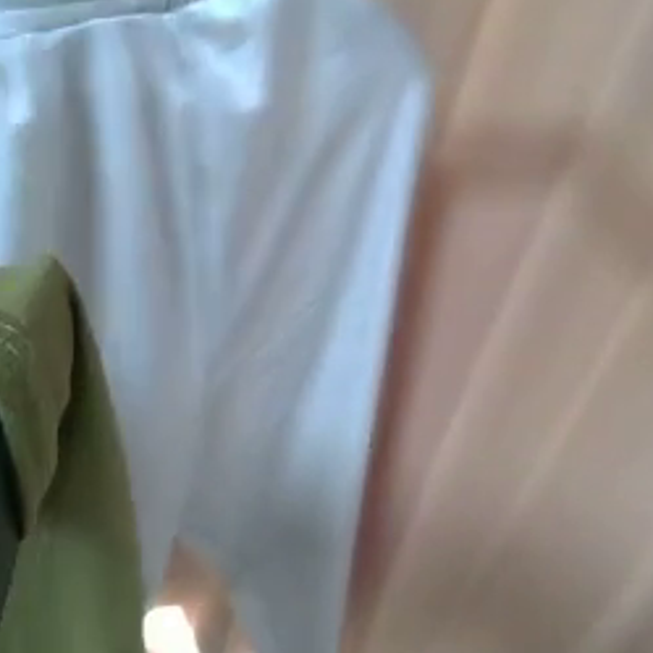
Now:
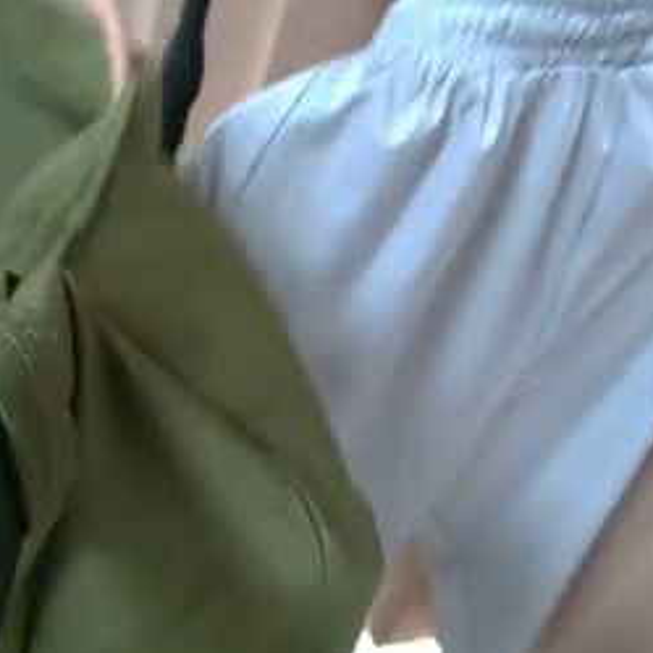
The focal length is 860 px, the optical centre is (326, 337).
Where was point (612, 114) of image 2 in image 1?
[172, 62]
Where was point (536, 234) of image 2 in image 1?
[144, 210]
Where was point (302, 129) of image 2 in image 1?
out of view
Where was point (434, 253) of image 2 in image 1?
[22, 257]
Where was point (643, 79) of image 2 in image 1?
[195, 19]
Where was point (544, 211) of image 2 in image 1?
[142, 182]
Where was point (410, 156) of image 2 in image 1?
out of view
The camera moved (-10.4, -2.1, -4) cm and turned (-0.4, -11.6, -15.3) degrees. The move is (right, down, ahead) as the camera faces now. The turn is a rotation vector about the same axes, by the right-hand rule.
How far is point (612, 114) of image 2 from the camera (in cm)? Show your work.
Same point in image 1: (172, 62)
Lens distortion: small
Without the rotation = (172, 62) rotated by (0.4, 11.6, 15.3) degrees = (424, 50)
Disparity in x = 424 - 612 = -188 px
Pixels from centre = 424 - 326 = 98 px
Depth = (focal length * move right - pixels from centre * move ahead) / disparity = (860 * (-10.4) - 98 * (-4)) / (-188) = (-8944 - (-392)) / (-188) = -8552 / (-188) = 45.5 cm
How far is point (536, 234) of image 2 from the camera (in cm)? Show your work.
Same point in image 1: (144, 210)
Lens distortion: small
Without the rotation = (144, 210) rotated by (0.4, 11.6, 15.3) degrees = (358, 186)
Disparity in x = 358 - 536 = -178 px
Pixels from centre = 358 - 326 = 32 px
Depth = (focal length * move right - pixels from centre * move ahead) / disparity = (860 * (-10.4) - 32 * (-4)) / (-178) = (-8944 - (-128)) / (-178) = -8816 / (-178) = 49.5 cm
